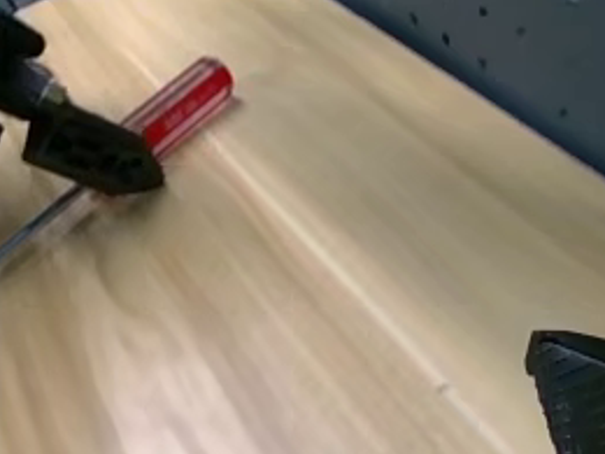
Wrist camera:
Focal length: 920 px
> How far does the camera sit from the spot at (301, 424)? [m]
0.293
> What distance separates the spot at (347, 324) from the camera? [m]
0.320
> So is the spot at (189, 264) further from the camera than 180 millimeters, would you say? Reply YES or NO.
YES.
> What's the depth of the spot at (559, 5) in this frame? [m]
0.329
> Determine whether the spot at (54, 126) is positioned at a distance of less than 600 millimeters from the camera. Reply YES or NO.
YES.
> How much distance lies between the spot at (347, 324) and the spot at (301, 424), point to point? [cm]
4.3
